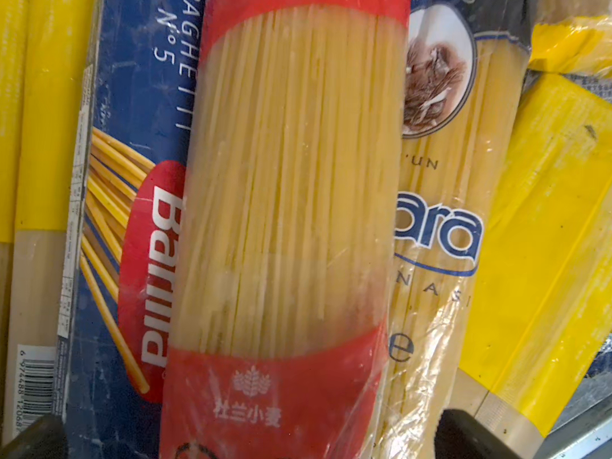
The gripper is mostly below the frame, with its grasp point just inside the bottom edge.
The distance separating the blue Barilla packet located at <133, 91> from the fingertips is 12 centimetres.
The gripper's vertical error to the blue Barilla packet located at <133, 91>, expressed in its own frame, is 6 centimetres up.
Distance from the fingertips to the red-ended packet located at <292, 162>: 7 centimetres.
